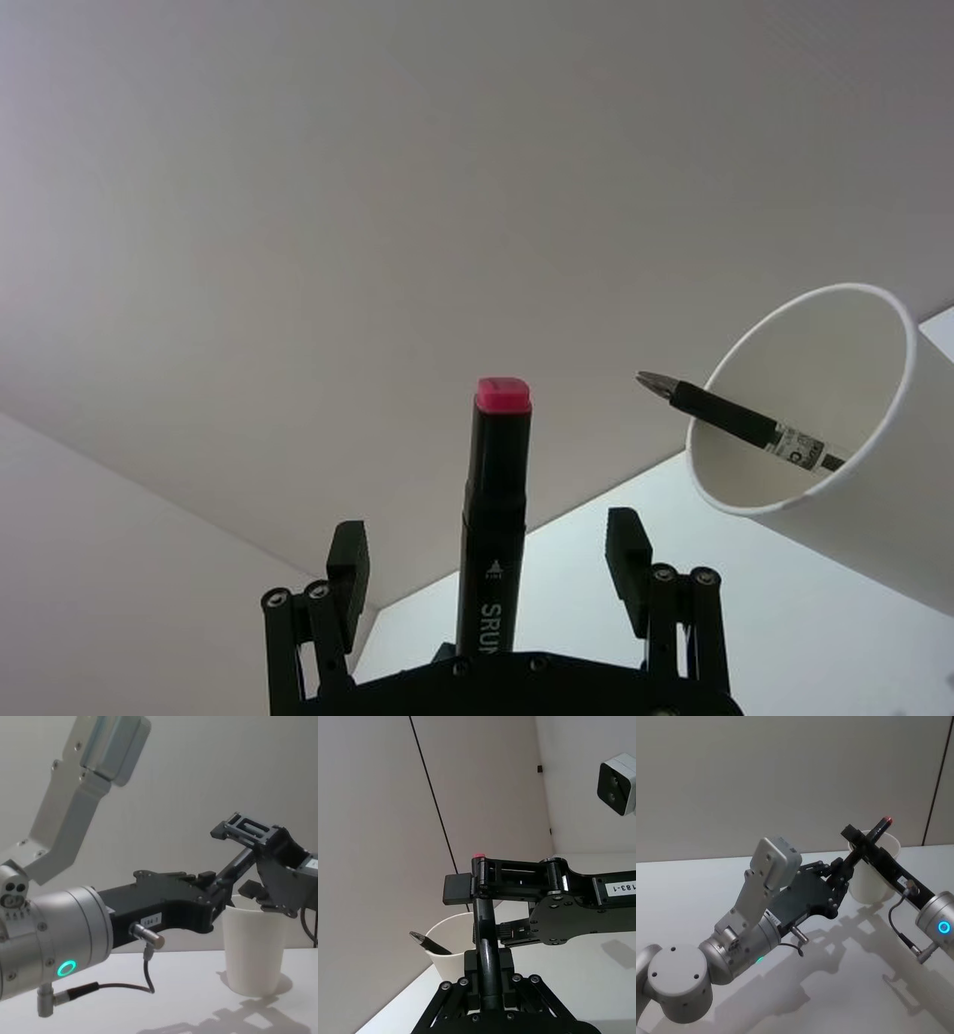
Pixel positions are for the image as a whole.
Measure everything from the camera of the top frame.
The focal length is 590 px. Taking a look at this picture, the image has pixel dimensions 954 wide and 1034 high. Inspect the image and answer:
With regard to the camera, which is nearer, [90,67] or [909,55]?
[909,55]

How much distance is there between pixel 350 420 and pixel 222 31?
327 millimetres

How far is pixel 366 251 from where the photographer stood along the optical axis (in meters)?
0.388

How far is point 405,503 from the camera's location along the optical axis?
0.628m

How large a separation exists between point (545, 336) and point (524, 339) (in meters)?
0.016

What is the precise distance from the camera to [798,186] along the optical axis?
0.282 metres

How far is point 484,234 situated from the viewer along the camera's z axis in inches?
13.89

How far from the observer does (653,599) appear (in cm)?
14.3

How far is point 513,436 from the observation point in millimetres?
142

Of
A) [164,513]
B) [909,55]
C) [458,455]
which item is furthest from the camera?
[164,513]

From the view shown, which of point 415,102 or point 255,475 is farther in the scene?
point 255,475

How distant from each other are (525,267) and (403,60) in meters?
0.135

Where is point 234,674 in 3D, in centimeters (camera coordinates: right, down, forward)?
(-29.8, 39.6, 72.9)

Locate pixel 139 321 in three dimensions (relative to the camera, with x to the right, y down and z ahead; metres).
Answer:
(-0.297, -0.033, 0.520)

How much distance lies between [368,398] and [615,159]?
298 mm

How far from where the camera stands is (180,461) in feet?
2.360

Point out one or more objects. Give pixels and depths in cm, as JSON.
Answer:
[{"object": "ballpoint pen", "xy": [729, 426], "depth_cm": 22.4}, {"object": "marker pen", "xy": [496, 506], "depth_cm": 14.4}]

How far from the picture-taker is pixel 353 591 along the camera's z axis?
0.150 metres
